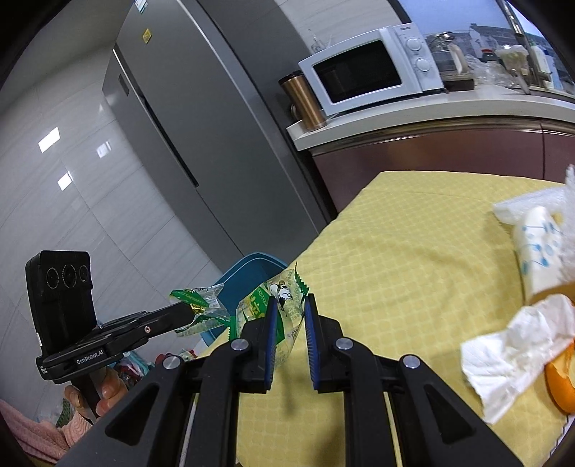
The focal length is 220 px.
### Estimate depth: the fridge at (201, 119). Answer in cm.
61.5

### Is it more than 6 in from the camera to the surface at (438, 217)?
Yes.

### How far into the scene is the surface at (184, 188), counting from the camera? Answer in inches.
38.6

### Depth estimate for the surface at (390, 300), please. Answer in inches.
7.1

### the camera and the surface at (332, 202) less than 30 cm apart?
No.

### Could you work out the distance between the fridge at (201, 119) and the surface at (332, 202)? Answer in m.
0.560

